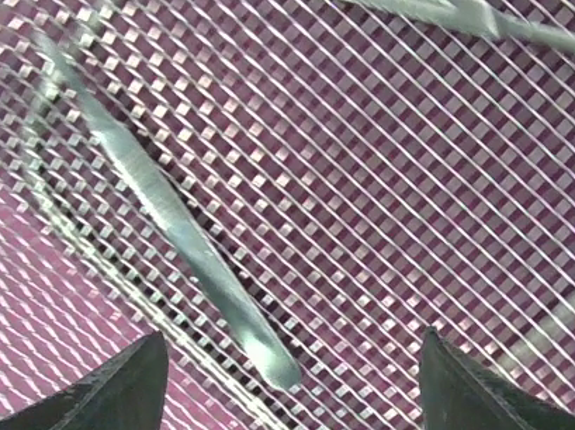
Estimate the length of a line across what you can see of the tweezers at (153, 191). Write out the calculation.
Real span ≈ 12.8 cm
Edges: (42, 34), (291, 386)
Apparent span = √((291 − 42)² + (386 − 34)²) = 431 px
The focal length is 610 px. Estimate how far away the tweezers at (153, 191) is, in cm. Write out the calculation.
Depth = focal length × real span / apparent span = 610 × 12.8 / 431 = 18.1 cm
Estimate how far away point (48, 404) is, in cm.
9.9
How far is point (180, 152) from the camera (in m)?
0.181
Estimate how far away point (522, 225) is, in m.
0.167
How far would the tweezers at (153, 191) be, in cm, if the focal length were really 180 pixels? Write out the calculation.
Depth = focal length × real span / apparent span = 180 × 12.8 / 431 = 5.3 cm
